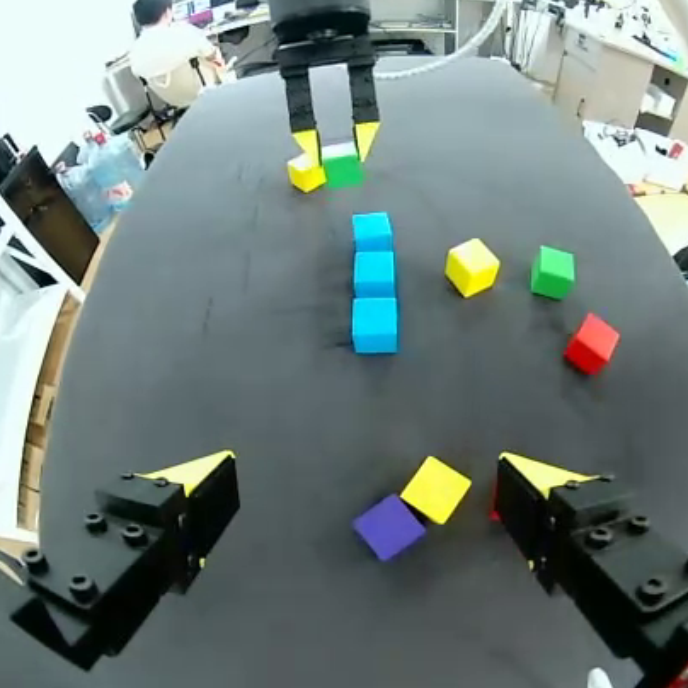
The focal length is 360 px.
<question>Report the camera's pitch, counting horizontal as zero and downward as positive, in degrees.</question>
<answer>61</answer>
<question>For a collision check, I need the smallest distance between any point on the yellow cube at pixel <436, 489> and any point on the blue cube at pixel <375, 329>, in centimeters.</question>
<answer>8</answer>
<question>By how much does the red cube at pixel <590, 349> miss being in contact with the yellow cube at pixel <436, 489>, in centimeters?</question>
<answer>13</answer>
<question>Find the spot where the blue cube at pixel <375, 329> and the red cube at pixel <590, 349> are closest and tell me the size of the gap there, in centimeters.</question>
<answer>13</answer>
